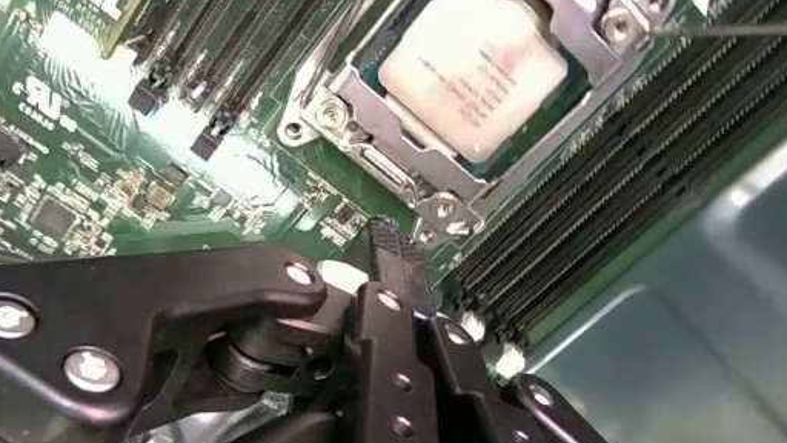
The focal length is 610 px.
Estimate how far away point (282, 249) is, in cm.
11.8
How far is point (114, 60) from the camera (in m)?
0.177
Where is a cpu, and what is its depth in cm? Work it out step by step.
Pixel: (484, 59)
Edges: (418, 15), (531, 114)
Size in the image = √((531 − 418)² + (114 − 15)²) = 150 px
True size ≈ 4.3 cm
Depth = focal length × true size ÷ size in the image = 610 × 4.3 ÷ 150 = 17.5 cm
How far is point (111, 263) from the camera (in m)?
0.088
